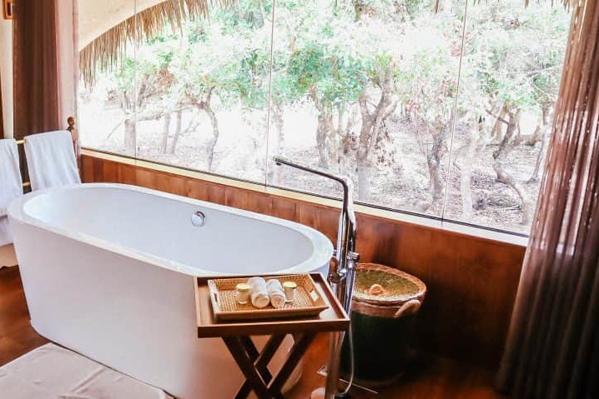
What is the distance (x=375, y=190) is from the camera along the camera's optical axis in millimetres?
3663

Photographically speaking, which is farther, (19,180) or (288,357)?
(19,180)

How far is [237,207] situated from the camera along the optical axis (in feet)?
11.2

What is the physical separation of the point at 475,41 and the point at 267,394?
225cm

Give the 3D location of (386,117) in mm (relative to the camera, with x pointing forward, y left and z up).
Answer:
(3612, -551, 526)

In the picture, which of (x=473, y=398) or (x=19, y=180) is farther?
(x=19, y=180)

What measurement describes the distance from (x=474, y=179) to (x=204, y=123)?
5.98 feet

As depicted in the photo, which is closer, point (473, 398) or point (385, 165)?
point (473, 398)

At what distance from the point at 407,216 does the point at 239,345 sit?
4.56 ft

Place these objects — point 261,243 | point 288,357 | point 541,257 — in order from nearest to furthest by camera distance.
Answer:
1. point 288,357
2. point 541,257
3. point 261,243

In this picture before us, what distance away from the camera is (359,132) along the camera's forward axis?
3.70 metres

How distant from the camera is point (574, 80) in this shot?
2.35m

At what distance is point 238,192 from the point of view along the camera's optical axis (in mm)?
3409

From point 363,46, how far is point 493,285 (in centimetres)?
162

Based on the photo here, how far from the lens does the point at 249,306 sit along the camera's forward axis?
1839mm

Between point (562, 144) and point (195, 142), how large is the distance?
95.7 inches

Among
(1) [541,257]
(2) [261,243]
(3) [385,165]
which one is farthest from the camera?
(3) [385,165]

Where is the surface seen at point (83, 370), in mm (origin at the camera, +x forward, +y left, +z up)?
(2605, 1000, -792)

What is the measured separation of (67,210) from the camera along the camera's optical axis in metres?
3.37

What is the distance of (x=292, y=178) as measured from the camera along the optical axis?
3.73 metres

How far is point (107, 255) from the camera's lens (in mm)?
2461

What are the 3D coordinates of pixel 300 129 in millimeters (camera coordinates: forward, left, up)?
(3638, -7, 453)

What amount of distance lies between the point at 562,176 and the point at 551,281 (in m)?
0.45
